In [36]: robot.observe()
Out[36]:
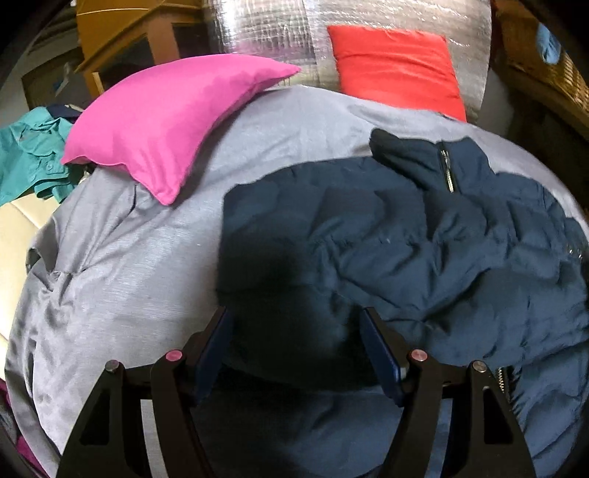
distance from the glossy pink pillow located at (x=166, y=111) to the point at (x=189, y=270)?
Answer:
They're about 8.4in apart.
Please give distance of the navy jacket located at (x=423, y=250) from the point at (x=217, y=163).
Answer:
Around 13.3in, point to point.
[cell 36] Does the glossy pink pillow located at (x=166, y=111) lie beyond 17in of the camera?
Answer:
No
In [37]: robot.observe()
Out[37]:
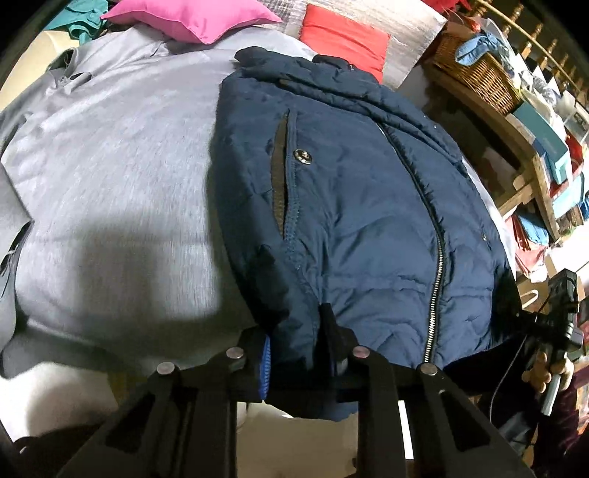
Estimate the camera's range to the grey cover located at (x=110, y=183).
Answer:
Looks like 4.8in.
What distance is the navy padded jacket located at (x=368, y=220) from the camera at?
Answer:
6.7in from the camera.
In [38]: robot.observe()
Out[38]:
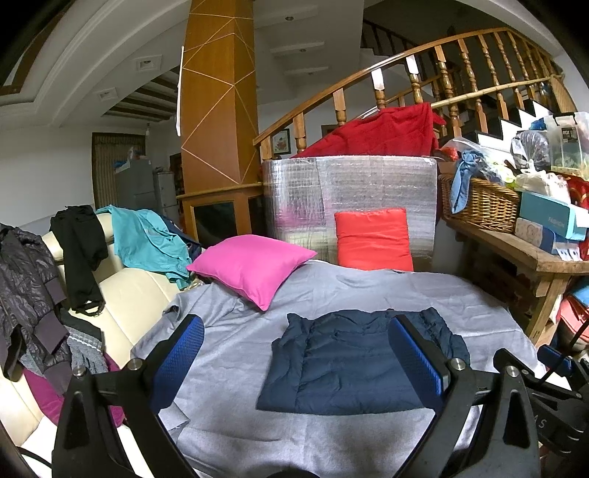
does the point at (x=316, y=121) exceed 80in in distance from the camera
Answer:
Yes
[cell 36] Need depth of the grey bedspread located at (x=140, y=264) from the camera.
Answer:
Close to 8.5in.
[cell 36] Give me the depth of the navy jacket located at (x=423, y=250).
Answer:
5.0in, roughly.
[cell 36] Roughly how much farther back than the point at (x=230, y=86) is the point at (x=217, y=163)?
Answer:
3.3in more distance.
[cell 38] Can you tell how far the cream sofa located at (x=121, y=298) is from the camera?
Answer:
It's roughly 23.0in from the lens.
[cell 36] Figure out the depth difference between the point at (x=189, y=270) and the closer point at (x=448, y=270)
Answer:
3.7in behind.
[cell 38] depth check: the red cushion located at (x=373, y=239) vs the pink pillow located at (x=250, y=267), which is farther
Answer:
The red cushion, I'd say.
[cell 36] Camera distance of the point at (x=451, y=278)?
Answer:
Around 4.5in.
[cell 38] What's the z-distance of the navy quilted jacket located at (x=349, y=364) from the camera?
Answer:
Its depth is about 16.7in.
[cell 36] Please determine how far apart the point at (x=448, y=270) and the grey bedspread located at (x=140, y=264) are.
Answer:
It comes to 11.4in.
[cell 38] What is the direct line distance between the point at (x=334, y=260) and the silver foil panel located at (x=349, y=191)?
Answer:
I'd say 16.4in.
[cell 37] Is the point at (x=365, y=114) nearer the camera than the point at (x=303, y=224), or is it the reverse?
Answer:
That would be the point at (x=303, y=224).
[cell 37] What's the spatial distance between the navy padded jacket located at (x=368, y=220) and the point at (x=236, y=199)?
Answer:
Roughly 4.0in.
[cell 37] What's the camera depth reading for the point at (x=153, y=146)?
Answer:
The point at (x=153, y=146) sits about 5.9in away.
